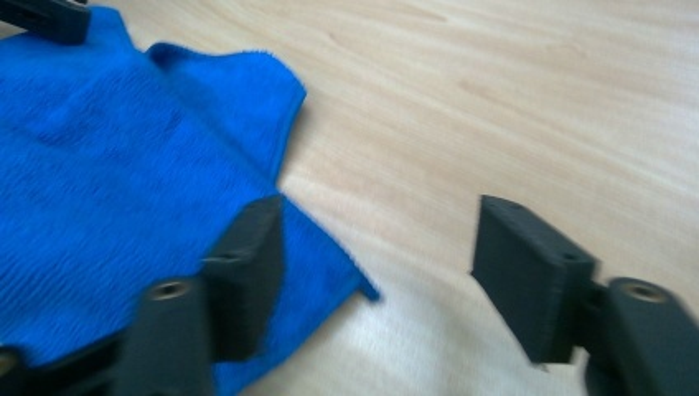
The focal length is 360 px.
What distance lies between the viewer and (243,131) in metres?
0.178

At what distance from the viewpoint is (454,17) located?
0.762ft

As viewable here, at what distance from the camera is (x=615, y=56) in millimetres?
200

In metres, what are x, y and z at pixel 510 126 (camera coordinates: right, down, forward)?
(0.080, -0.035, 0.176)

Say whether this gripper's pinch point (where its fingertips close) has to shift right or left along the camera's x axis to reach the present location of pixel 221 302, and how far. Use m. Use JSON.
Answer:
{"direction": "left", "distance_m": 0.033}

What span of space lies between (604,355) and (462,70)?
6.78 inches

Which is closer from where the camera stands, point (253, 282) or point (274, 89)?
point (253, 282)

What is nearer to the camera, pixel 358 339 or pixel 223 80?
pixel 358 339

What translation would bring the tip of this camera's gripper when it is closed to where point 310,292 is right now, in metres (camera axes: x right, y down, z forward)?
(-0.022, 0.027, 0.016)

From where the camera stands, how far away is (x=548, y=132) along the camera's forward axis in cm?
17.2

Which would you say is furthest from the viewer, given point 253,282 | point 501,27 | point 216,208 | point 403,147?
point 501,27

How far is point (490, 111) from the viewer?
0.598 ft

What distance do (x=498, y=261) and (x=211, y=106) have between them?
16.1cm

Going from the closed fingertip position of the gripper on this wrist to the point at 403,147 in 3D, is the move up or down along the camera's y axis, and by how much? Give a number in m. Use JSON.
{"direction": "up", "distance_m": 0.031}

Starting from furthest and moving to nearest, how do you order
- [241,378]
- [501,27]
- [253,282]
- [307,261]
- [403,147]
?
[501,27] → [403,147] → [307,261] → [241,378] → [253,282]

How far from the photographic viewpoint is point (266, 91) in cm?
18.8

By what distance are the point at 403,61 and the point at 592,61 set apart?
105mm

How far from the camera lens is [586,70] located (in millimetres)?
195

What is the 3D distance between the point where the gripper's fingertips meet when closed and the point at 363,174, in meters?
0.056

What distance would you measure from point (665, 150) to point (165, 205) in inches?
8.71

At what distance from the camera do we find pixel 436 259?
0.140 meters

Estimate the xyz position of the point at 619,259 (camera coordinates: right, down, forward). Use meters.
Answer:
(0.102, 0.024, 0.134)

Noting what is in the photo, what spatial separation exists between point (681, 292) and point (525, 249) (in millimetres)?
99

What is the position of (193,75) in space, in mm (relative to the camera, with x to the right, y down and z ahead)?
(-88, -69, 202)

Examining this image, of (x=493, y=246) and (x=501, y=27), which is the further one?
(x=501, y=27)

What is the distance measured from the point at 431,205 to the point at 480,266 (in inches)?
2.44

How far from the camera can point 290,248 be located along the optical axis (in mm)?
128
